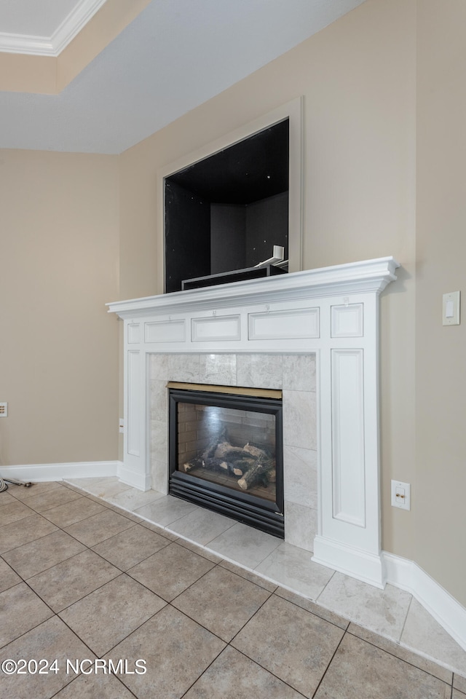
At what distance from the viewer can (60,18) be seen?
7.10 feet

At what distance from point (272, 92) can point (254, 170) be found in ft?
1.41

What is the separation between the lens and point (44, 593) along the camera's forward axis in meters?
1.57

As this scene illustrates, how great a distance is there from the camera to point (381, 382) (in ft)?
5.37

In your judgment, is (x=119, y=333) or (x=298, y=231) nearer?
(x=298, y=231)

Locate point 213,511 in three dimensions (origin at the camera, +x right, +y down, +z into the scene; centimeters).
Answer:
(-13, 108, 231)

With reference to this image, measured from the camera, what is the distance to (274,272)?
6.66 feet

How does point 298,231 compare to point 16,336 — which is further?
point 16,336

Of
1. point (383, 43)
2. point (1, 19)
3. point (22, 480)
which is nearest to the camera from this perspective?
point (383, 43)

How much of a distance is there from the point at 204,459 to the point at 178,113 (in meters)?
2.53

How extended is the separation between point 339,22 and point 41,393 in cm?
324

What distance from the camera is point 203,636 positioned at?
1312 millimetres

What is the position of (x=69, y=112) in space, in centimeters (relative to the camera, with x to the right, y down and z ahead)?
(-119, -173, 253)

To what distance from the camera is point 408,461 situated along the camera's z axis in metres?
1.58

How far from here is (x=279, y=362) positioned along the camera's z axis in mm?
1969

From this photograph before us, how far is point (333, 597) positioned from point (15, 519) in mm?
2010

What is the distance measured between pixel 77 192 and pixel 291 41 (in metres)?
2.04

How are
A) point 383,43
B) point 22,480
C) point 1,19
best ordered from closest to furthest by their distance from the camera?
point 383,43
point 1,19
point 22,480

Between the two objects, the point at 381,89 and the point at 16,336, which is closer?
the point at 381,89

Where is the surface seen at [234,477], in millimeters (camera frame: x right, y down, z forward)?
(12, 850, 2303)

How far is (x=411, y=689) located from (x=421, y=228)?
1694mm

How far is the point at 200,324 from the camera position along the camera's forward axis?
2320mm

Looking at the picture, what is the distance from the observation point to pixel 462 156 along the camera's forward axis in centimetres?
132
